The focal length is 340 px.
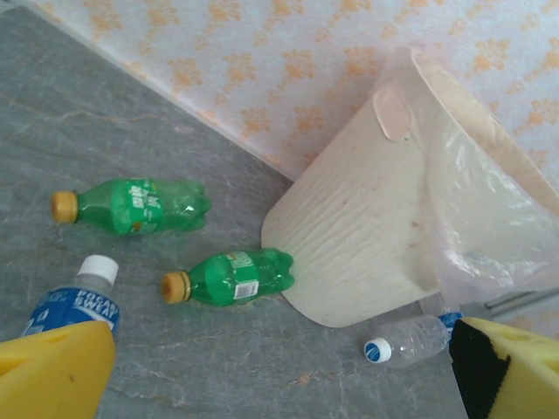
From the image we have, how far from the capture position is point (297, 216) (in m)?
0.437

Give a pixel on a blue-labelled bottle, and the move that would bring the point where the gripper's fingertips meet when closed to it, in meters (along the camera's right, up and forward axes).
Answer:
(74, 307), offset (-0.152, -0.038, 0.162)

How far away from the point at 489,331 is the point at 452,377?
2.074 feet

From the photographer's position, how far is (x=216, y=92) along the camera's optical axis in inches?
23.17

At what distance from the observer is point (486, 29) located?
0.480m

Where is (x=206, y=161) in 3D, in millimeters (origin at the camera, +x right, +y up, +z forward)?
(-106, 76, 533)

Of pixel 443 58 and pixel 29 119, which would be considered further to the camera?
pixel 443 58

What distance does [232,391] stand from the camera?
355mm

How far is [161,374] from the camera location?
323mm

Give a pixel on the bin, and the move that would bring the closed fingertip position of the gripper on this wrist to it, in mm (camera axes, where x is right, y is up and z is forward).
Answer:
(358, 236), offset (88, 7, 273)

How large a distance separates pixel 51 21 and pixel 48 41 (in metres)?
0.073

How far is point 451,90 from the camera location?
46.7 cm

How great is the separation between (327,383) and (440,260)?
228mm

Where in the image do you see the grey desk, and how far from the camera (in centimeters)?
(131, 113), 49.3 centimeters

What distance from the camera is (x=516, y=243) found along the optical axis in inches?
11.09

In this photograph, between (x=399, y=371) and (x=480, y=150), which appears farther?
(x=399, y=371)

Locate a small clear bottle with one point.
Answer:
[409,339]

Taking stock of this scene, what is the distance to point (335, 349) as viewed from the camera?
47.2 cm

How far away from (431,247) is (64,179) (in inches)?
15.26

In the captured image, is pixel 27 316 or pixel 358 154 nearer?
pixel 27 316

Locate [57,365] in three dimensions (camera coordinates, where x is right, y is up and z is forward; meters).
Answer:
(-0.047, -0.034, 0.074)
